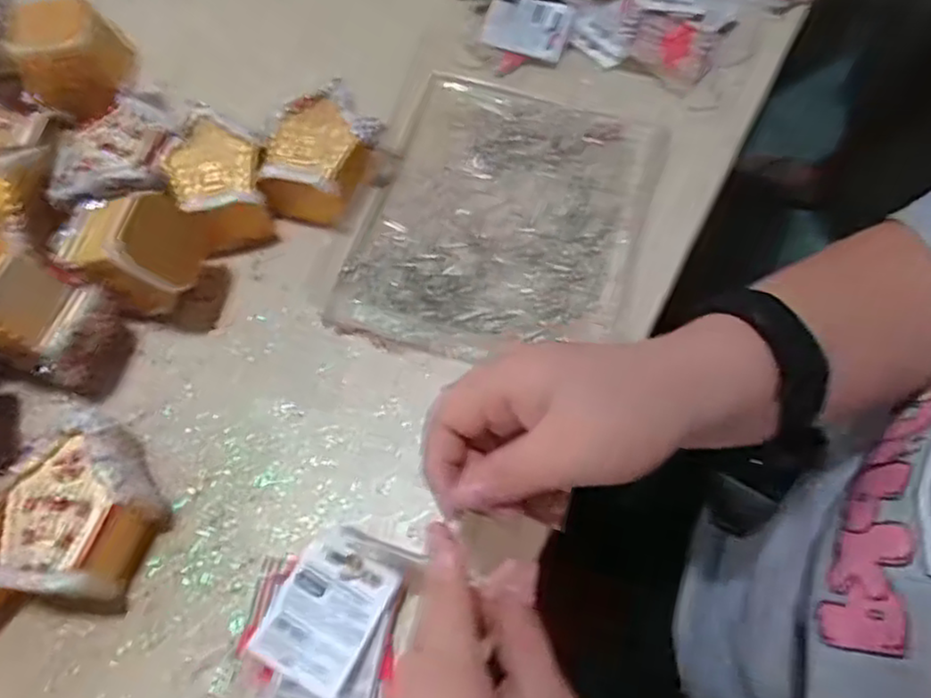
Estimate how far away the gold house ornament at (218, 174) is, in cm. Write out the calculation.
Edge pixels: (202, 108), (229, 256)
Physical span: about 9.3 cm
Span in pixels = sqrt((229 - 202)^2 + (256 - 108)^2) = 150 px
Focal length: about 700 px
Distance = focal length * physical span / span in pixels = 700 * 9.3 / 150 = 43.4 cm
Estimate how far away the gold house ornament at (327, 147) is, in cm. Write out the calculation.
Edge pixels: (338, 85), (295, 222)
Physical span: about 9.0 cm
Span in pixels = sqrt((338 - 295)^2 + (222 - 85)^2) = 144 px
Distance = focal length * physical span / span in pixels = 700 * 9.0 / 144 = 43.8 cm
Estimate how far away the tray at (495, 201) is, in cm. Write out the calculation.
Edge pixels: (365, 214), (628, 288)
Physical span: about 17.3 cm
Span in pixels = sqrt((628 - 365)^2 + (288 - 214)^2) = 273 px
Distance = focal length * physical span / span in pixels = 700 * 17.3 / 273 = 44.4 cm
